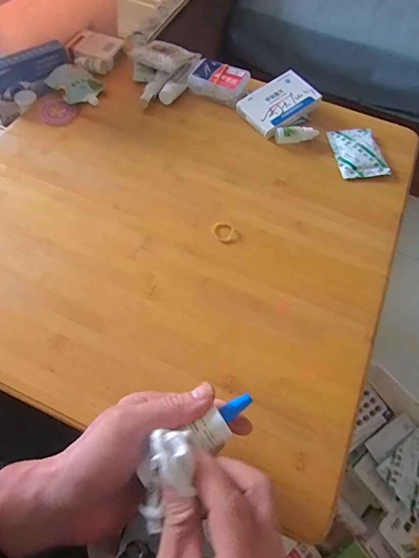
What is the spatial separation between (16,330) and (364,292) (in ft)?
1.281

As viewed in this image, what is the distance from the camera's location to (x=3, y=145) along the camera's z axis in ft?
1.744

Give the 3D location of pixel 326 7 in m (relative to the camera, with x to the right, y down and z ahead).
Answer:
(0.328, -0.766, 1.050)

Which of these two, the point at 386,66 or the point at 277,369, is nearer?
the point at 277,369

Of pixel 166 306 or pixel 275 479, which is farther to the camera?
pixel 166 306

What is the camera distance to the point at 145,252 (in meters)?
0.453

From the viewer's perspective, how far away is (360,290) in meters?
0.438

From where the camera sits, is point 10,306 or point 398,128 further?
point 398,128

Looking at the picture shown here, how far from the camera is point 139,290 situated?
425 mm

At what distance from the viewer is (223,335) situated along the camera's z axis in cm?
40.6

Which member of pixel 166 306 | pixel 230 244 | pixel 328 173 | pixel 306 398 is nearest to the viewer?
pixel 306 398

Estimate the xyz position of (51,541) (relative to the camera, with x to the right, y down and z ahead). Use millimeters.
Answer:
(-108, 179, 255)

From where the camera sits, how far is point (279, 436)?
0.361 metres

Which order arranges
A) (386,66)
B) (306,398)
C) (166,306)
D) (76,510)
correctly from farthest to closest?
(386,66) > (166,306) > (306,398) > (76,510)

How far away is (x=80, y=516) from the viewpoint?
25.3cm

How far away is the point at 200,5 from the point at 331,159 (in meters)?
0.716

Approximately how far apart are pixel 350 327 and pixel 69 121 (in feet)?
1.615

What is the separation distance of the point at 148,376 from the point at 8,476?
0.148 m

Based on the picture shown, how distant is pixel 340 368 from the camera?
1.298ft

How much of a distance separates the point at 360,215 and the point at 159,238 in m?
0.270

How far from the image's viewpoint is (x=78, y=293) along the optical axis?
1.376ft

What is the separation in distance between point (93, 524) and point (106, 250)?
0.927ft

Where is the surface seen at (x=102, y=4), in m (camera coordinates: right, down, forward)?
(-0.187, -0.478, 0.650)
